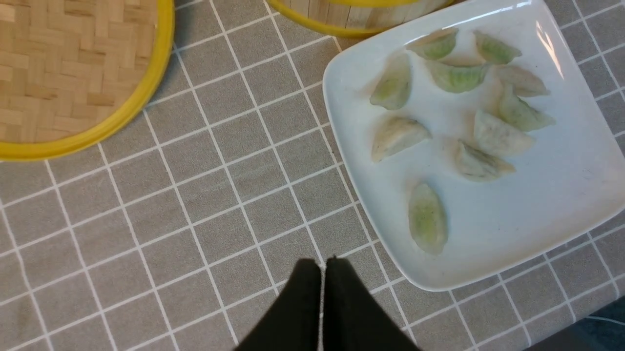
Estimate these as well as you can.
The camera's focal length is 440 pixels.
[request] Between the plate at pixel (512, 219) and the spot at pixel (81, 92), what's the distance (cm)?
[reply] about 40.2 centimeters
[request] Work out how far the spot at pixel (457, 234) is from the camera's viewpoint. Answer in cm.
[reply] about 39.6 centimeters
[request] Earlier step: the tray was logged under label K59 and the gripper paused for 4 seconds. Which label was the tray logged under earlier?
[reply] K59
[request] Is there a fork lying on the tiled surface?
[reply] No, no fork there.
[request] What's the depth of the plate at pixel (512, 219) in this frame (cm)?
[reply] about 40.2 centimeters
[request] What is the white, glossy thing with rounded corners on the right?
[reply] A plate
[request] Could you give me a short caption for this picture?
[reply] A gripper hovers over a grey tiled surface beside a white plate of dumplings and woven bamboo trays.
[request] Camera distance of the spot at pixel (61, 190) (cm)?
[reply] about 38.9 centimeters
